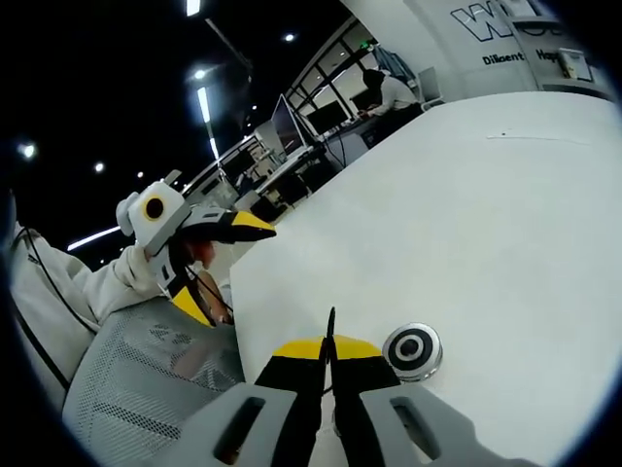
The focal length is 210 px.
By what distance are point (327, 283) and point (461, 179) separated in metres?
0.24

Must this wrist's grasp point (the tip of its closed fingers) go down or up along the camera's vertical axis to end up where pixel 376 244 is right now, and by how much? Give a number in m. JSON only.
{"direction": "up", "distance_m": 0.055}

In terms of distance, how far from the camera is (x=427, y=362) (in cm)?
9.8

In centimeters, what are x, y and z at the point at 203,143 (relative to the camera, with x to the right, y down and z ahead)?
(-270.4, -222.4, 385.0)

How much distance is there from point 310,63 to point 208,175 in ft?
11.99

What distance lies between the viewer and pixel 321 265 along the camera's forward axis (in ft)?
0.96

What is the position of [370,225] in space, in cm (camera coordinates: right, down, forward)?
(7.5, -2.1, 29.9)

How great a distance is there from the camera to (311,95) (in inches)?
150.49

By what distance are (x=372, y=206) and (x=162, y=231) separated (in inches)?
12.38

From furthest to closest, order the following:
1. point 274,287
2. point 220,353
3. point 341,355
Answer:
point 274,287 > point 220,353 > point 341,355

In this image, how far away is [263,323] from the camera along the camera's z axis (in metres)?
0.26

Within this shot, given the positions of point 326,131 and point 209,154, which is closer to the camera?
point 326,131

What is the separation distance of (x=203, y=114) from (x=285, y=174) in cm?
307.7

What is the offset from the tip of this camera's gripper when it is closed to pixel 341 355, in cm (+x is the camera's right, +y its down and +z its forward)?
(0.5, -1.0, -4.4)

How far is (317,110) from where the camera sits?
7.506 feet

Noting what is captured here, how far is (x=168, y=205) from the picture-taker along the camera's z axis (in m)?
0.19

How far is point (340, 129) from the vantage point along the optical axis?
7.736 feet

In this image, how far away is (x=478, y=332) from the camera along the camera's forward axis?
0.10 meters

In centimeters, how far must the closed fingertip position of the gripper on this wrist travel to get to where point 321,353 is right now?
4.5

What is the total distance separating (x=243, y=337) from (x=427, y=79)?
7.977 ft

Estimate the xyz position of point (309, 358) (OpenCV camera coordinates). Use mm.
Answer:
(-5, 51, 78)

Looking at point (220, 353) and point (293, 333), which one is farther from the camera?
point (220, 353)

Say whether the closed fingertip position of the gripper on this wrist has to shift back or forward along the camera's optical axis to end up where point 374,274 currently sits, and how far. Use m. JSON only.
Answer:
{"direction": "forward", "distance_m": 0.091}

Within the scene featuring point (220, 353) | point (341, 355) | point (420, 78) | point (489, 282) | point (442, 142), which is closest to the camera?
point (341, 355)

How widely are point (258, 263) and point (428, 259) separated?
0.37m

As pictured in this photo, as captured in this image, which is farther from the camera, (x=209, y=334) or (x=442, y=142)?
(x=442, y=142)

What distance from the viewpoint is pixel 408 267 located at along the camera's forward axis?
0.19 meters
